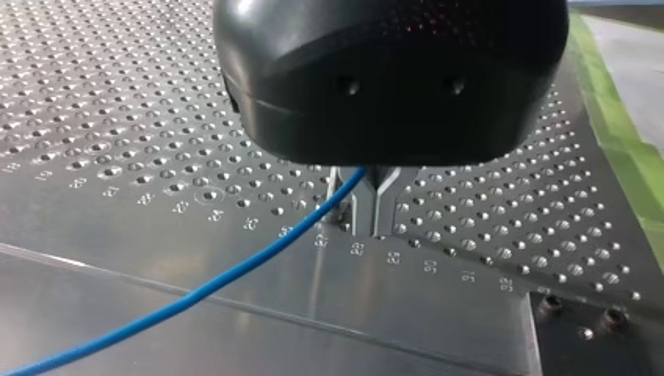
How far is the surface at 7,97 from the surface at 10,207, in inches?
4.8in
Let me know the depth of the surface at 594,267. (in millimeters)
271mm
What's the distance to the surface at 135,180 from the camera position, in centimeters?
27.5cm
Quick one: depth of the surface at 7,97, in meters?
0.324m
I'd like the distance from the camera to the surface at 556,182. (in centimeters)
33.6cm
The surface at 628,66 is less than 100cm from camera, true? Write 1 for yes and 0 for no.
1
